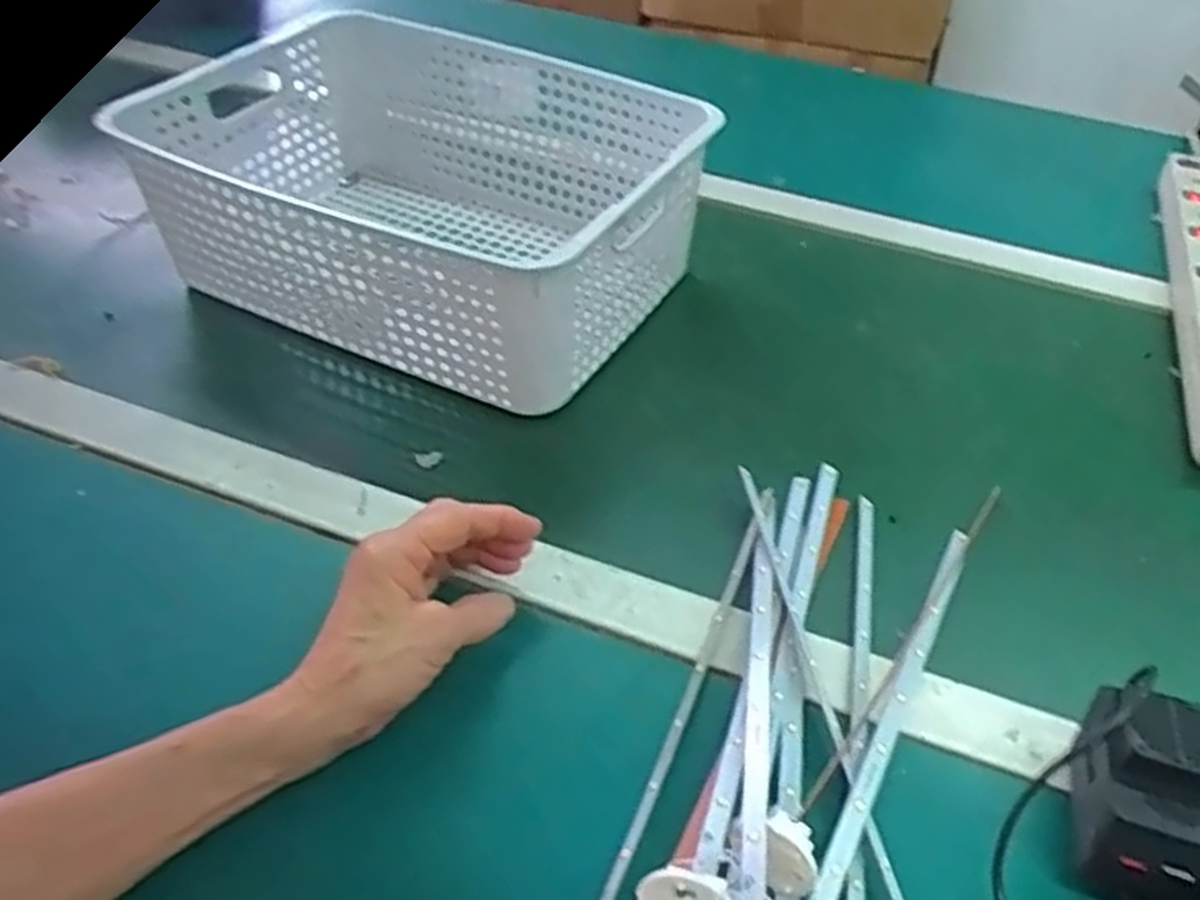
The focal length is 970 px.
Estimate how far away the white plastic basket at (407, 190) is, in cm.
68.4
